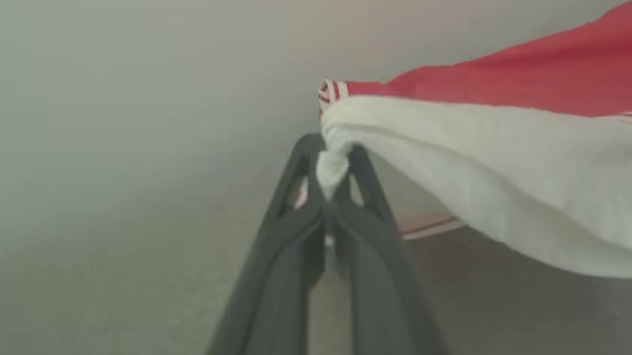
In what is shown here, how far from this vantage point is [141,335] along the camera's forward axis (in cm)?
26.0

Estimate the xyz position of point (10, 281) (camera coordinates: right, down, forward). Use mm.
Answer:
(-206, 69, 332)

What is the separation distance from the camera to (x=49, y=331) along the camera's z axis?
28.4 cm

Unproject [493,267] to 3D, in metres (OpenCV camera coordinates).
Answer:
(0.085, 0.043, 0.225)

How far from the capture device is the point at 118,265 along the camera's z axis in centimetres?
31.0

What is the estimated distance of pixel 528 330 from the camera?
0.200 meters

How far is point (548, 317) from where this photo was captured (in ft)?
0.660

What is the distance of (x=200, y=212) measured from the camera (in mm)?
326

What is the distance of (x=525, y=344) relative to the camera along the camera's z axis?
197 millimetres

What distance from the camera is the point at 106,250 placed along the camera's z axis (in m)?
0.326

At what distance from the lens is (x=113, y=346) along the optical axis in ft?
0.856

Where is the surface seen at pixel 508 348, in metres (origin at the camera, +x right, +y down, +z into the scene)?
(0.080, 0.071, 0.198)
